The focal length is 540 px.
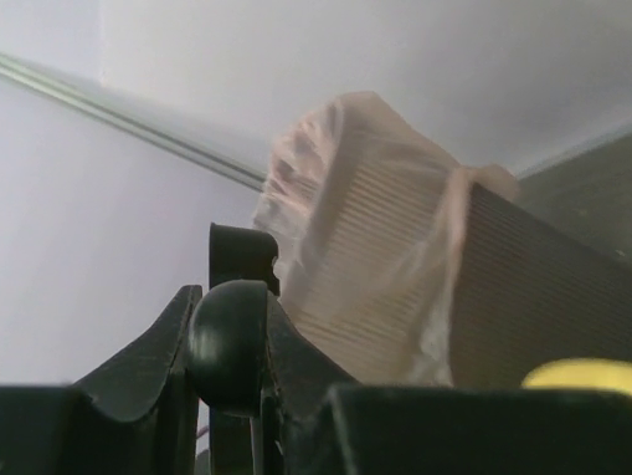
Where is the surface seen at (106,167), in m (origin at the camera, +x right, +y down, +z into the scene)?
(-0.390, -0.131, 0.953)

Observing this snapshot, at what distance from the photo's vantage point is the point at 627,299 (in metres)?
0.475

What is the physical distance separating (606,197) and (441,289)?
0.926ft

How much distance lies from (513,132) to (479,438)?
0.704m

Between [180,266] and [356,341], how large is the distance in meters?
0.644

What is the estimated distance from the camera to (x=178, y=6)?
65.3 cm

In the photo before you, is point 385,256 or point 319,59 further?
point 319,59

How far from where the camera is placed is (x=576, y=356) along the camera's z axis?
44.7 centimetres

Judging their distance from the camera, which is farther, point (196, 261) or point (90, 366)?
point (196, 261)

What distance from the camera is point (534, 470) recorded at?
0.110 ft

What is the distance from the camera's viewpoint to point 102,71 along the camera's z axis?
2.827 feet

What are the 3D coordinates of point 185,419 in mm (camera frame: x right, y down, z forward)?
(-22, 30, 87)

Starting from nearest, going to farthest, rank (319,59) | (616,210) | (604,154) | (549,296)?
(549,296)
(616,210)
(604,154)
(319,59)

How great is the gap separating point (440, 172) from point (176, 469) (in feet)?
1.222

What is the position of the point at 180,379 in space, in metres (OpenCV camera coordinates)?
(-0.022, 0.023, 0.084)

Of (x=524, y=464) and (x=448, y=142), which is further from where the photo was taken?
(x=448, y=142)

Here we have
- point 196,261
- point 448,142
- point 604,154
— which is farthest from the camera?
point 196,261

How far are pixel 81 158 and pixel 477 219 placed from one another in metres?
0.773

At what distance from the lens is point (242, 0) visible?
61.0cm

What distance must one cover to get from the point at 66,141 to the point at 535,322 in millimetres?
840

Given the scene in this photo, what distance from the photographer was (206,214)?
39.20 inches

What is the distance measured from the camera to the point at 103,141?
961 millimetres

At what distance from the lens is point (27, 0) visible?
2.416ft
